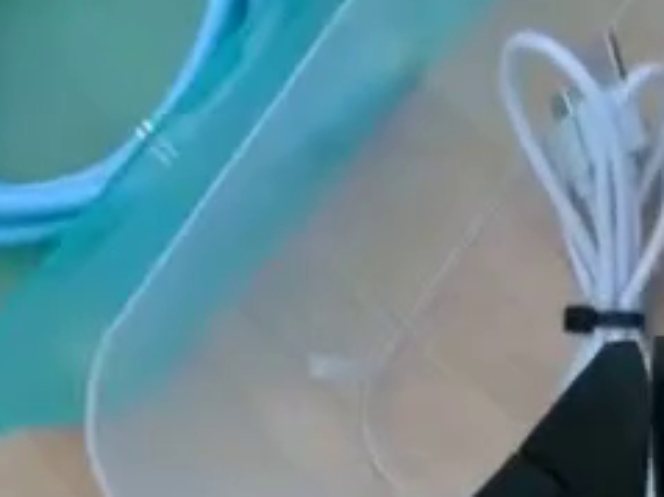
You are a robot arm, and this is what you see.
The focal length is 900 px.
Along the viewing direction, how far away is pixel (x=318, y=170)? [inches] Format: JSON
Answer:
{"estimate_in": 9.7}
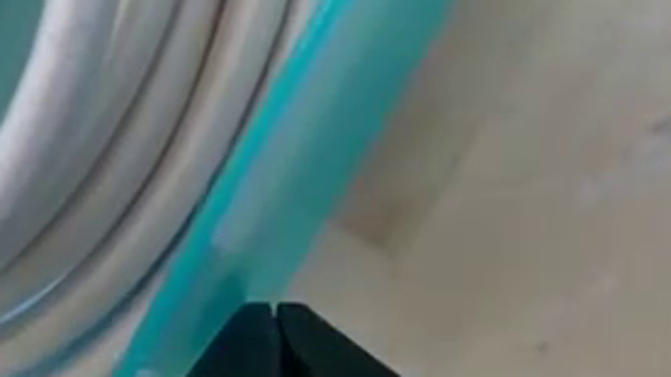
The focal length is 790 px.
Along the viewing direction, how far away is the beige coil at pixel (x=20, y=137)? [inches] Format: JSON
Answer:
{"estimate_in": 3.4}
